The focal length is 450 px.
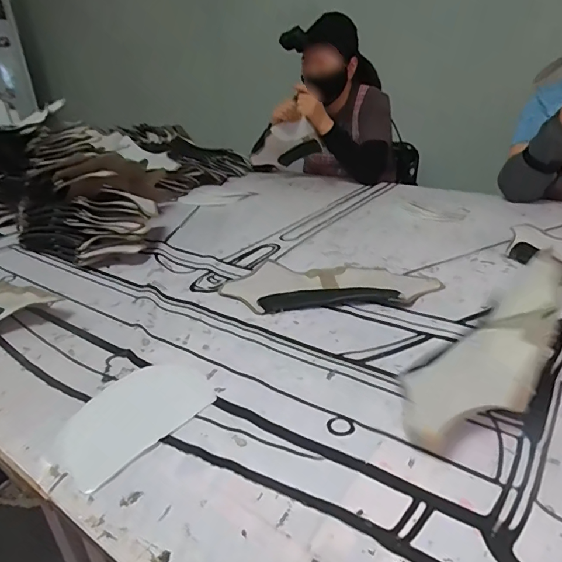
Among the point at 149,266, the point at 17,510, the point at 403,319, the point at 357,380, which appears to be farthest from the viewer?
the point at 17,510

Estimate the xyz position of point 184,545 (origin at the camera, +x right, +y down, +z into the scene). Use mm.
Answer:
(-83, 228, 390)

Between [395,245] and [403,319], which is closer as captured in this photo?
[403,319]

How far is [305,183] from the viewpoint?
4.558 feet

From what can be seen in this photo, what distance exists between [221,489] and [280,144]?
109.8cm

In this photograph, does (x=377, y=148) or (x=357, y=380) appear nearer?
(x=357, y=380)

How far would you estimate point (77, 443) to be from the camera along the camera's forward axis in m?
0.49

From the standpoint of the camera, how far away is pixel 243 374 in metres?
0.59

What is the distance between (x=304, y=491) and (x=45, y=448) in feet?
0.92

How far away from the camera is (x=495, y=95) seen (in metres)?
2.41

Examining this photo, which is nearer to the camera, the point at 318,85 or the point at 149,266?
the point at 149,266

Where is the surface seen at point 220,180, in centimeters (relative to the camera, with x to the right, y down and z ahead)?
(-19.2, -31.9, 144.2)

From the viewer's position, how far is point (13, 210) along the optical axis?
3.840 ft

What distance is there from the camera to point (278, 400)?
0.55 metres

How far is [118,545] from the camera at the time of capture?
39.6 cm

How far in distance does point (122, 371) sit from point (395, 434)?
14.01 inches

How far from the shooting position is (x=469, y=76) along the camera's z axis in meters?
2.37

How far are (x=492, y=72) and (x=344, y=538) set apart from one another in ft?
8.44

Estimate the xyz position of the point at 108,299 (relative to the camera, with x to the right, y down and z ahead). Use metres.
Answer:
(-0.303, 0.033, 0.797)

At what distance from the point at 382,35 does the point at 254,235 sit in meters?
1.75

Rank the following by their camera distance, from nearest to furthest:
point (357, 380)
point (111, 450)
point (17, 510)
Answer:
point (111, 450) < point (357, 380) < point (17, 510)

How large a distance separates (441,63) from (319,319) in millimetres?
2168

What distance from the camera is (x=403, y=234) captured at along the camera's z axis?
0.97 m
